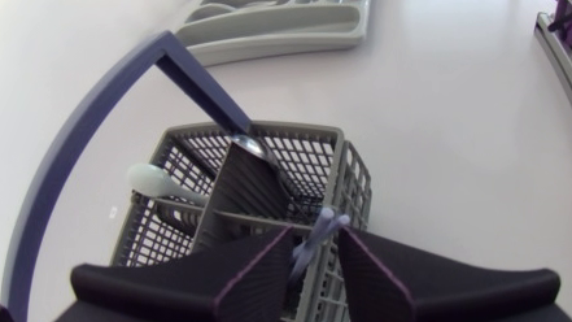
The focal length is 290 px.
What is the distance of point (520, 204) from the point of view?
0.202 m

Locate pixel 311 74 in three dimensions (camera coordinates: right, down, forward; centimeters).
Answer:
(3.3, -11.5, 37.8)

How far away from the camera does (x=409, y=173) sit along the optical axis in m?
0.261

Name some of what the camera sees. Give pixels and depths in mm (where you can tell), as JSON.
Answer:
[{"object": "thin pale-lilac utensil handle", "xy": [318, 227]}, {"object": "metal spoon", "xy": [248, 144], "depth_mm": 185}]

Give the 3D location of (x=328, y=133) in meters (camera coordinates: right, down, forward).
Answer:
(0.025, -0.016, 0.169)

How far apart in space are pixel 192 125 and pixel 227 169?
56 millimetres

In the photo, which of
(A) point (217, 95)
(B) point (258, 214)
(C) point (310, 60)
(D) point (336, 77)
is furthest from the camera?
(C) point (310, 60)

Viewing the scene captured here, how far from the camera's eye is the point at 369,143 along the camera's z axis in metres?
0.293

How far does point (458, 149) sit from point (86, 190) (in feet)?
1.888

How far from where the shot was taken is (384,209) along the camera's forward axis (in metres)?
0.252

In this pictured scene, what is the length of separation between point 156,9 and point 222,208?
85.8 cm

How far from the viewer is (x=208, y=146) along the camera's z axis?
0.230 metres

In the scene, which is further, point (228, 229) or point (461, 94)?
point (461, 94)

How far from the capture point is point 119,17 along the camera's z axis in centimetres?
65.0

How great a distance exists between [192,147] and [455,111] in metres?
0.265

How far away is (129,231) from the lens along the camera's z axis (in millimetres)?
194

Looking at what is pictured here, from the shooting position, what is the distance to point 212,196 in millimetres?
174

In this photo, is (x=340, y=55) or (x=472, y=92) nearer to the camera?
(x=472, y=92)
